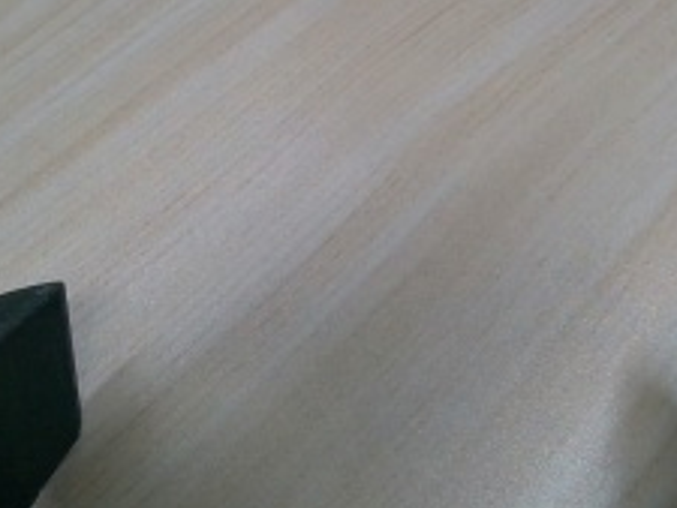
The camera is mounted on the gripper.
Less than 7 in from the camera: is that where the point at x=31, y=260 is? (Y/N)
Y
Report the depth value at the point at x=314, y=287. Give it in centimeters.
10.9 cm or so.
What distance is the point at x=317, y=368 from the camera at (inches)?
It's 4.0 in away.
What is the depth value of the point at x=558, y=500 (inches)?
The depth is 3.7 in.
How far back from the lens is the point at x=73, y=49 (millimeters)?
Roughly 133 mm from the viewpoint.
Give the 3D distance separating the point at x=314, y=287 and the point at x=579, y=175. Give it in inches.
approx 2.1 in
